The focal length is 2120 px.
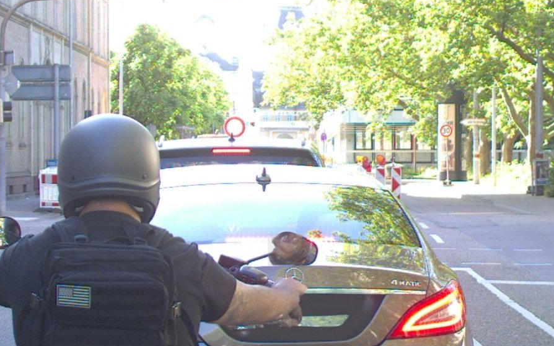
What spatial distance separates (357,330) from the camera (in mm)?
9186

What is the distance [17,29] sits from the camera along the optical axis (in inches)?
2515

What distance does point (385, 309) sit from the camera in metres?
9.25

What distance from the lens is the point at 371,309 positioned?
9.17m

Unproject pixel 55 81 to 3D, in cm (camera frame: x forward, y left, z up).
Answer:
(6487, 675, 277)

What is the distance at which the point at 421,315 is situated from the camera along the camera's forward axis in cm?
921

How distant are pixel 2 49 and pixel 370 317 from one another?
52.6m

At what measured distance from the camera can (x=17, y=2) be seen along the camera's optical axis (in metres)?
63.0

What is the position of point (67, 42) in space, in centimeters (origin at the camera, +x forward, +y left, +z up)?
(7557, 744, 461)

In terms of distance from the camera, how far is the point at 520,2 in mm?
69701

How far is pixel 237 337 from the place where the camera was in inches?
208

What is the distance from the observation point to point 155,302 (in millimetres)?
4864

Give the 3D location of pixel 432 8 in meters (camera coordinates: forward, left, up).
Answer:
(75.60, -5.56, 5.83)
